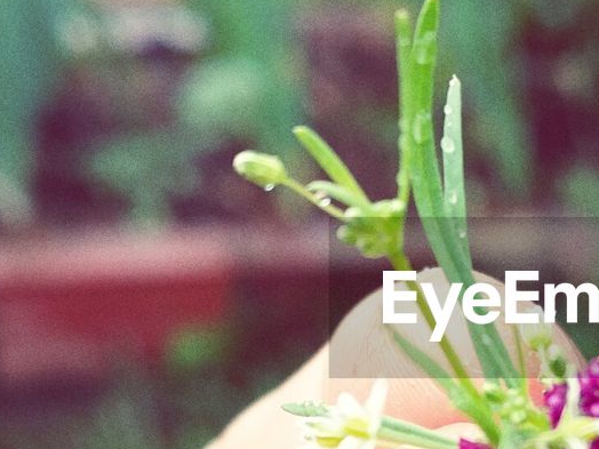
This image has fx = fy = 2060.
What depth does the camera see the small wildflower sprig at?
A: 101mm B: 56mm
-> A
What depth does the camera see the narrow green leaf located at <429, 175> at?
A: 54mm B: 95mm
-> B
